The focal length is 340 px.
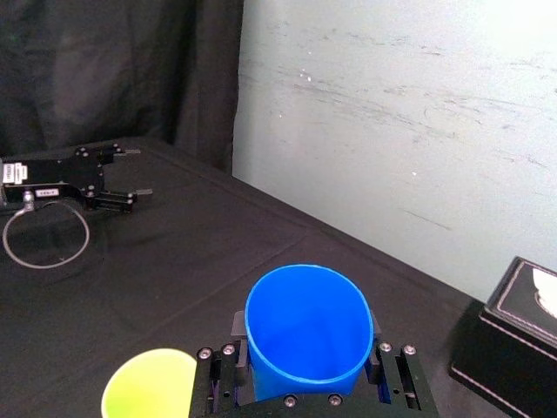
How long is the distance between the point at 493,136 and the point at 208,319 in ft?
1.872

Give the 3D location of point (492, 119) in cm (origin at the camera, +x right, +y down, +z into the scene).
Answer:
(37.1, -16.7, 59.9)

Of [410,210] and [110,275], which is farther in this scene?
[410,210]

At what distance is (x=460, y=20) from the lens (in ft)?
1.924

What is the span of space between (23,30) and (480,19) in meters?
0.832

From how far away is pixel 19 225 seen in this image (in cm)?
50.3

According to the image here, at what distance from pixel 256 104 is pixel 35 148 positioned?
0.557 metres

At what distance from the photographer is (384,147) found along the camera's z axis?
0.756m

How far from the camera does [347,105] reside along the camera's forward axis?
31.07 inches

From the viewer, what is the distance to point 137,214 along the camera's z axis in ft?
1.849

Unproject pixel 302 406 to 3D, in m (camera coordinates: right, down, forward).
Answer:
(0.007, 0.066, 0.117)

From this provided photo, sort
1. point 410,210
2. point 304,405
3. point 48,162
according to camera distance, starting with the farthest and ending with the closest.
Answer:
point 410,210
point 48,162
point 304,405

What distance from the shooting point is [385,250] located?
832mm

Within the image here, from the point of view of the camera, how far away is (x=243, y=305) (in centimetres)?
41.3

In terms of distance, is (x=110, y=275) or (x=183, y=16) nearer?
(x=110, y=275)

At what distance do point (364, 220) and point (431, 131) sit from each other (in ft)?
0.878

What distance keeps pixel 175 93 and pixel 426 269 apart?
2.474ft

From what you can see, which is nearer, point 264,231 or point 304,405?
point 304,405

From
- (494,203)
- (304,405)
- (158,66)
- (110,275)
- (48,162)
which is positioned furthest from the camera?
(158,66)

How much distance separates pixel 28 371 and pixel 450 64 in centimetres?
74.8

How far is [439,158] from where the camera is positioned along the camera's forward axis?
2.234 feet

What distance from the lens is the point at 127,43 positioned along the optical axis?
752 millimetres

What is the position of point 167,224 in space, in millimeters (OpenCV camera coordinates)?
(-183, 16, 549)
